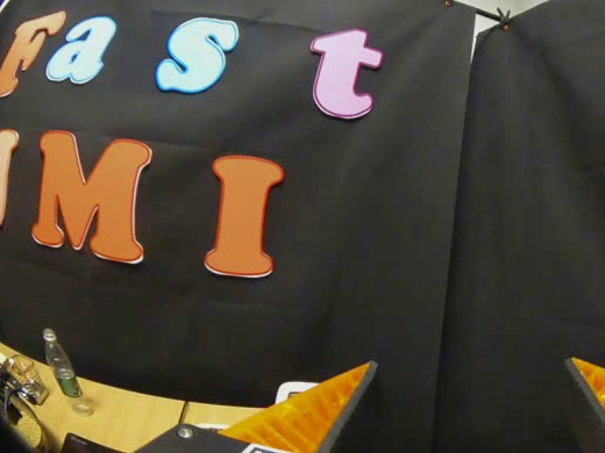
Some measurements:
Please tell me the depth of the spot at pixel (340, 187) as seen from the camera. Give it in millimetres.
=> About 770 mm
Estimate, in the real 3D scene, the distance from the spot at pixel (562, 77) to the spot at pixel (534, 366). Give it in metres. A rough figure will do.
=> About 0.70 m
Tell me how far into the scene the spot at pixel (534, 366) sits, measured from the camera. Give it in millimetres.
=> About 585 mm
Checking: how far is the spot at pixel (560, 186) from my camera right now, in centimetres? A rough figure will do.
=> About 58 cm
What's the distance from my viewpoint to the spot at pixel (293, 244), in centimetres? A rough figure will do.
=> About 77 cm
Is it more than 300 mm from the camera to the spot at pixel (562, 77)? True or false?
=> True
